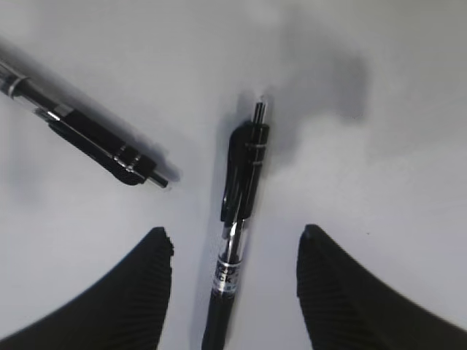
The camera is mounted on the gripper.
Straight-line range from the fingertips to the pen near 132,167: 0.062 m.
